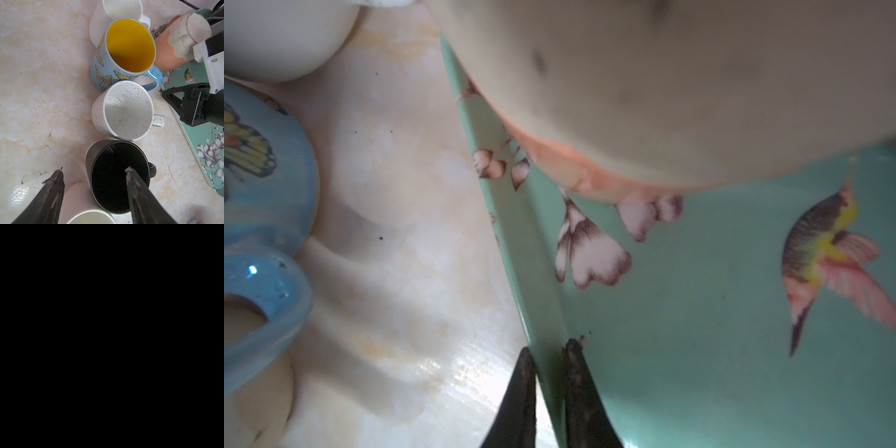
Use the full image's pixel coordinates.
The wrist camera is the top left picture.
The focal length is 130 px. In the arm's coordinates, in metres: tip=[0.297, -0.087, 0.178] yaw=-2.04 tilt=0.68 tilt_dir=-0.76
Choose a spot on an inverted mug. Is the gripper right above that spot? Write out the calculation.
Inverted mug: at (181, 40)
Spot straight below the gripper: (73, 148)
Gap right in the image ≈ 0.202 m
Gap up in the image ≈ 0.199 m
Image right, in the arm's axes = (cos(yaw), sin(yaw)) = (cos(-2.04), sin(-2.04)) = (-0.452, -0.892)
Image up, in the arm's axes = (-sin(yaw), cos(yaw)) = (0.892, -0.452)
Move = gap right · image right + gap up · image up = 0.202 · (-0.452, -0.892) + 0.199 · (0.892, -0.452) = (0.086, -0.270) m
Goal = tip + move = (0.297, -0.087) + (0.086, -0.270) = (0.383, -0.357) m
Distance to move = √(0.086² + (-0.270)²) = 0.283 m
Lined up (within 0.02 m)? 0.283 ≥ 0.02, so no
